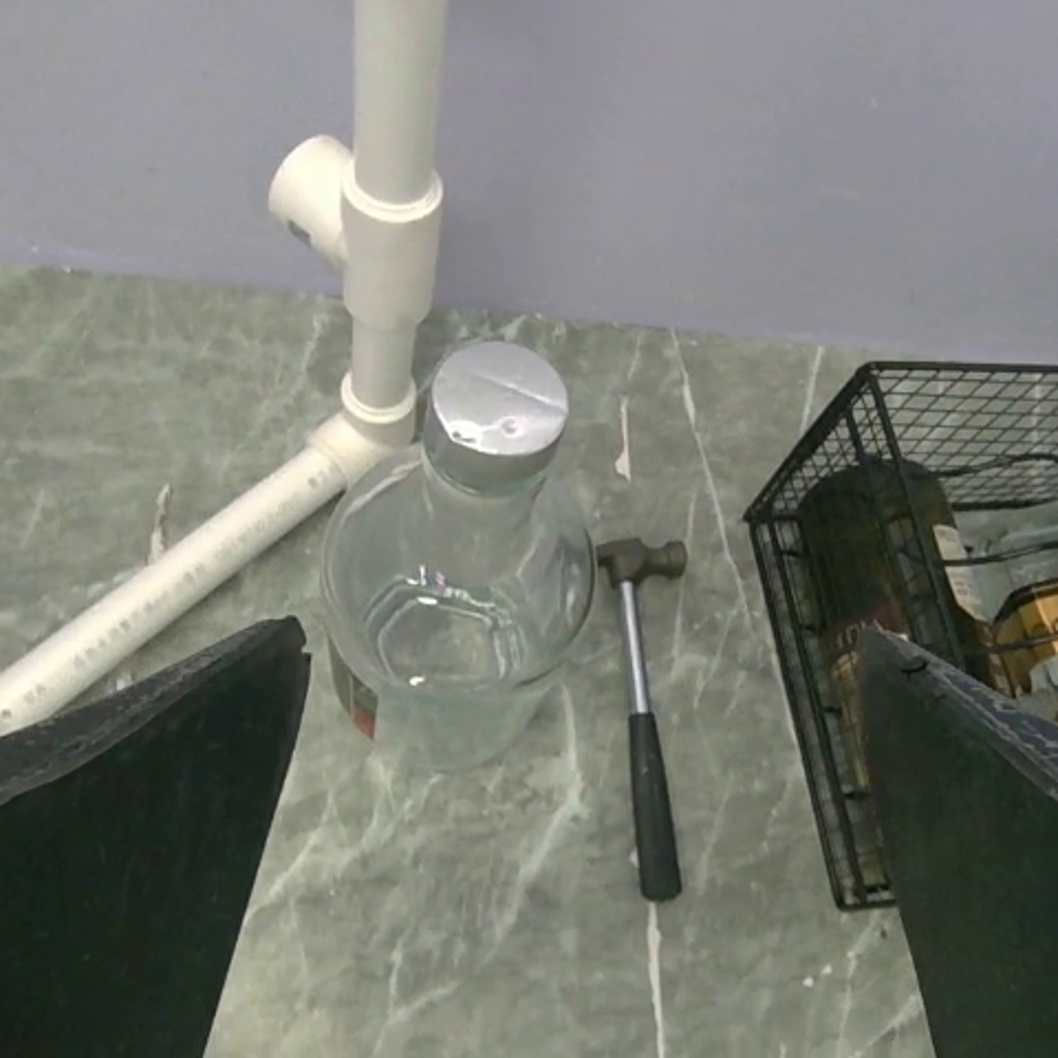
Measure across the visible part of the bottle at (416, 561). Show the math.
Real span ≈ 8.8 cm
Edges: (322, 572), (590, 542)
Span in the image = sqrt((590 - 322)^2 + (572 - 542)^2) = 270 px
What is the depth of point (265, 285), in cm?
49.5
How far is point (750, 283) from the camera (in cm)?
52.3
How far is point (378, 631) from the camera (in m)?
0.301
